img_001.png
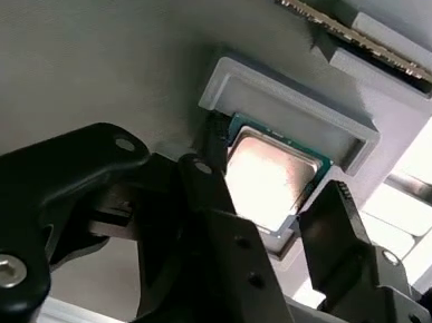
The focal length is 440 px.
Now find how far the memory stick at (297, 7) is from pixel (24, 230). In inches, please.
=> 3.3
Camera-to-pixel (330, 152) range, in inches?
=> 5.8
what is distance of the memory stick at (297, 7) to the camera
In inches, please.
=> 4.5
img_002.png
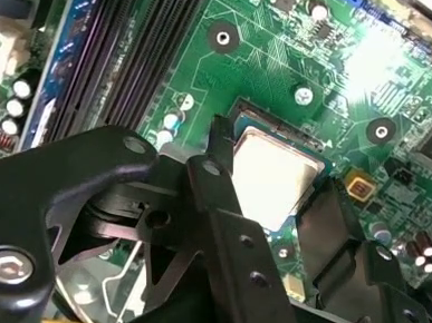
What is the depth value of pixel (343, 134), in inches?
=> 7.3
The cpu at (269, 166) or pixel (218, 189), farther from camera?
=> cpu at (269, 166)
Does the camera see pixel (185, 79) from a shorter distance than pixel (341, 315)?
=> Nope
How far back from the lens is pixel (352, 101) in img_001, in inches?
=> 5.8
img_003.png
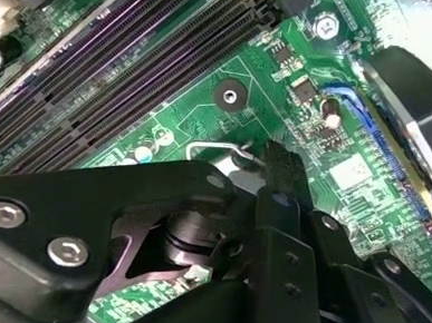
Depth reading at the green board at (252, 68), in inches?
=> 6.0
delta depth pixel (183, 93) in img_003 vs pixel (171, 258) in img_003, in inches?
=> 1.9
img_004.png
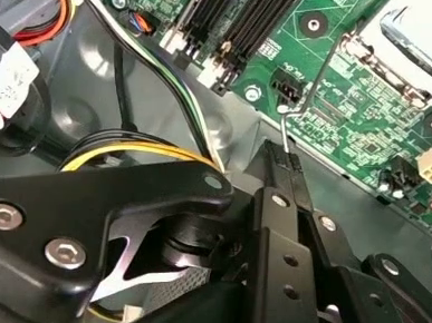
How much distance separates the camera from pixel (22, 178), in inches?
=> 3.4
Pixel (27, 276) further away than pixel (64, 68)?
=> Nope
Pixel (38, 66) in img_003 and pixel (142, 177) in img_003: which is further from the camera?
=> pixel (38, 66) in img_003
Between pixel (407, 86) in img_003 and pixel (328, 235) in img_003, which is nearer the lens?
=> pixel (407, 86) in img_003
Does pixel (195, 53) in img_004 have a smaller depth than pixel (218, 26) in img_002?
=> Nope
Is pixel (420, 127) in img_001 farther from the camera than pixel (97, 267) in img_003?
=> Yep
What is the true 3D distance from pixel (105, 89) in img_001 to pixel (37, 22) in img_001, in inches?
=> 1.1
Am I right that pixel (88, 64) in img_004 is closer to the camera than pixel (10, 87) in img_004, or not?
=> Nope
